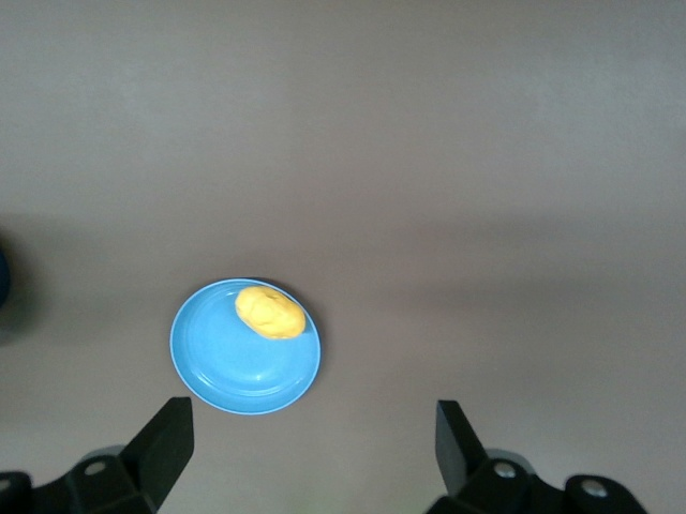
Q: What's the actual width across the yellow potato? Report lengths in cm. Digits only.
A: 5
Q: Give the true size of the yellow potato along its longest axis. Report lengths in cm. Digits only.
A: 9
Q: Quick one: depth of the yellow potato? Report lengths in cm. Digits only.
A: 50
